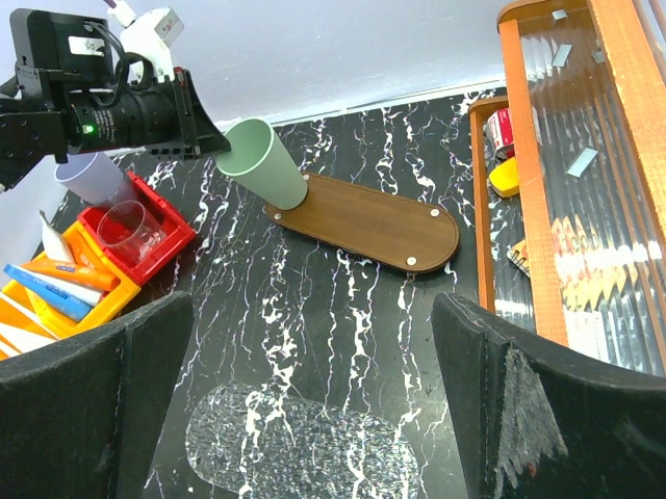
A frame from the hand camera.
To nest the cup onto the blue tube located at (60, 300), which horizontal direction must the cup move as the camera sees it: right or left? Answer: left
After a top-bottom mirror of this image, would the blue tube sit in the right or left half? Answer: left
